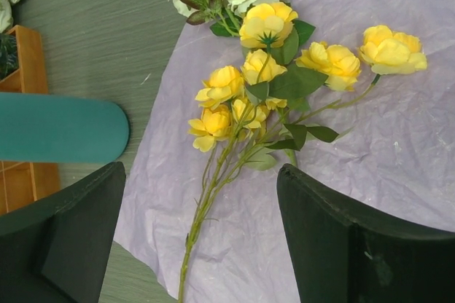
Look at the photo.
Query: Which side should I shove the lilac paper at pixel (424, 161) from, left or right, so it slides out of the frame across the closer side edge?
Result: left
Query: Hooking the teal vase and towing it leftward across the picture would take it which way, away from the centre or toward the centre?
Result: away from the centre
